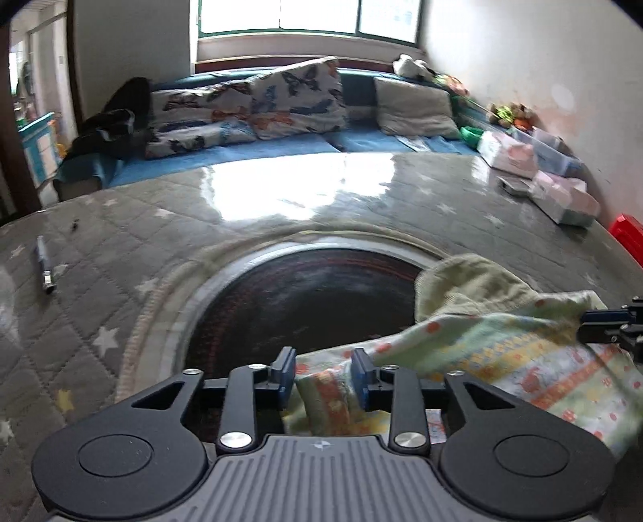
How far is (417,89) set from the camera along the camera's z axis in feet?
5.373

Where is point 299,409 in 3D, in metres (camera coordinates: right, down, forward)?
(-0.013, 0.069, 0.152)

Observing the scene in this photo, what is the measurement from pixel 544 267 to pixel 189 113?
5.491ft

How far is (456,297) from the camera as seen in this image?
0.208 m

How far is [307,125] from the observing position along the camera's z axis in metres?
1.514

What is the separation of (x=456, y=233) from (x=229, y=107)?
1546mm

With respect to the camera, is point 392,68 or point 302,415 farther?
point 392,68

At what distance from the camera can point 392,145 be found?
58.77 inches

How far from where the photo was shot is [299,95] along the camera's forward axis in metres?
1.472

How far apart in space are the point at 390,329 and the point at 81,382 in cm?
23.0

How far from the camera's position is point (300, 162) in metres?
0.413

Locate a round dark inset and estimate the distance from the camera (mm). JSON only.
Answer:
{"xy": [313, 296], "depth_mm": 229}

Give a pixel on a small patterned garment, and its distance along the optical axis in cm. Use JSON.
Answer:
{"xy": [502, 353], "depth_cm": 16.4}

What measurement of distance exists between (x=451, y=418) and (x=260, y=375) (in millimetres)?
68

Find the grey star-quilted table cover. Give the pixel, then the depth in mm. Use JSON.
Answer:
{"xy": [100, 281], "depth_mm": 220}

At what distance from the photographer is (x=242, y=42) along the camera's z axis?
5.599 feet

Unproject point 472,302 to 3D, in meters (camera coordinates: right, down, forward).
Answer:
(0.109, 0.015, 0.203)

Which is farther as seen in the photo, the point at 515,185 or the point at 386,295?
the point at 515,185

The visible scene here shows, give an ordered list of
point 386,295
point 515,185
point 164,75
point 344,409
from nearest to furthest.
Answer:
point 344,409, point 386,295, point 515,185, point 164,75

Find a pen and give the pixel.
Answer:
(44, 265)

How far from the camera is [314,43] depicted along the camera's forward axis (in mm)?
1873
